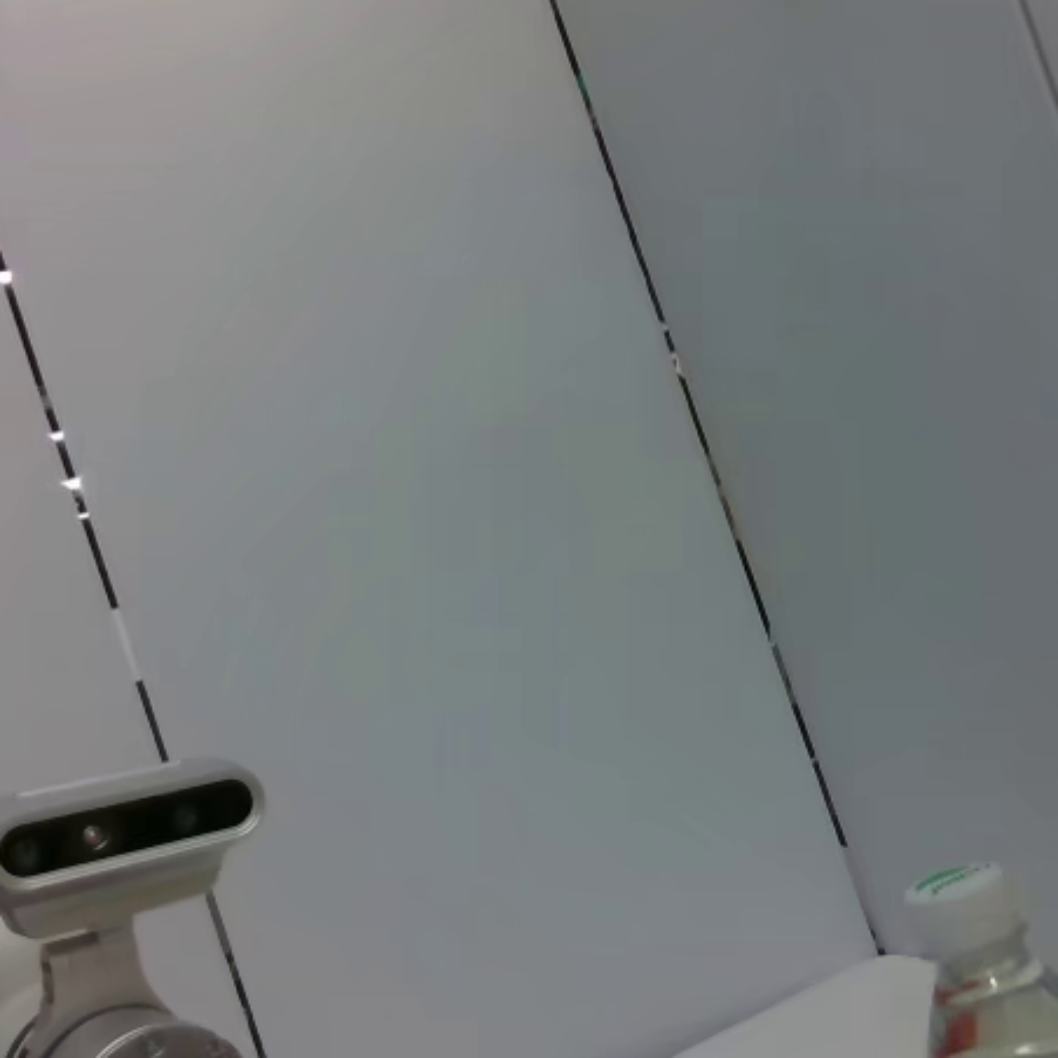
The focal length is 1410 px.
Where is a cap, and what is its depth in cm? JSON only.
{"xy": [963, 909], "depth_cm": 41.9}
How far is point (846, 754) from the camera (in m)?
0.961
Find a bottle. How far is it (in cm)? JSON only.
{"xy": [1010, 1031], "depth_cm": 41.4}
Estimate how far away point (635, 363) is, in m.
0.988
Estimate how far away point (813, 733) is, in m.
0.989
